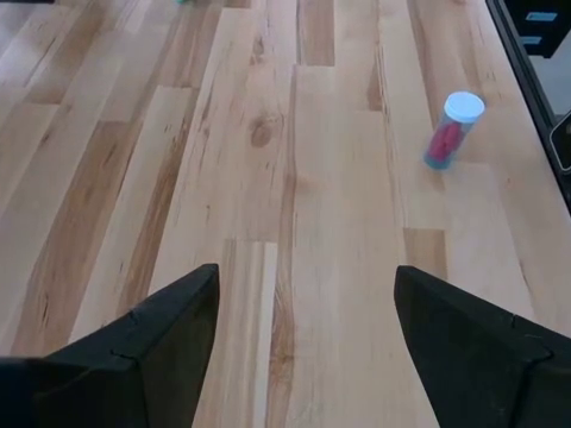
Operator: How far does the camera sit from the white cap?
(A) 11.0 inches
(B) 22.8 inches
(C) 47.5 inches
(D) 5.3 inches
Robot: A
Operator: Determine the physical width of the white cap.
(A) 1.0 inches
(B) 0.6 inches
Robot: A
